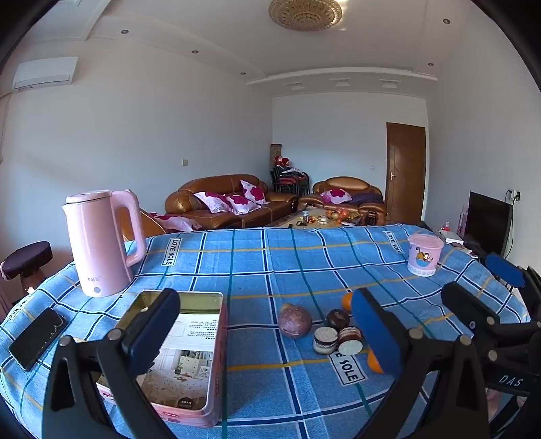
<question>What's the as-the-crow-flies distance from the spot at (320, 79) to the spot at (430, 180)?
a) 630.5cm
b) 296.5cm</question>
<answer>b) 296.5cm</answer>
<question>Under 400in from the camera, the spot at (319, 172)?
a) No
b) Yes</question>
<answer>b) Yes</answer>
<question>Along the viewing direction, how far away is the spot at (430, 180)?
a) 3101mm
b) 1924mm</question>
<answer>a) 3101mm</answer>
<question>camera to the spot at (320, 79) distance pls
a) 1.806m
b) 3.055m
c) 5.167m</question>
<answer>b) 3.055m</answer>
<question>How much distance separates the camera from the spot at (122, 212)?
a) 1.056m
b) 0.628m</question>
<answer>a) 1.056m</answer>
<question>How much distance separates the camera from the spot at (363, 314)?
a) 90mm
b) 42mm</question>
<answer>a) 90mm</answer>
